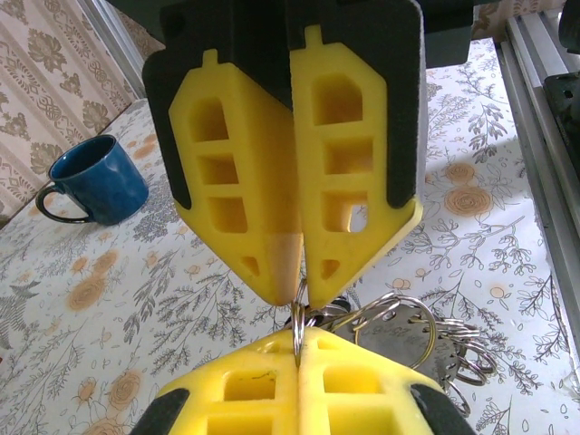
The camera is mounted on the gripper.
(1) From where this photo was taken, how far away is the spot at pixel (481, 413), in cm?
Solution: roughly 20.5cm
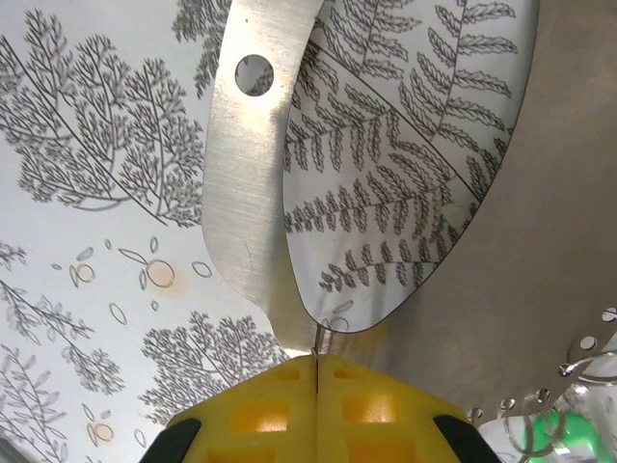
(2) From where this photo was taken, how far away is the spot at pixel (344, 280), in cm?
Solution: roughly 11.1cm
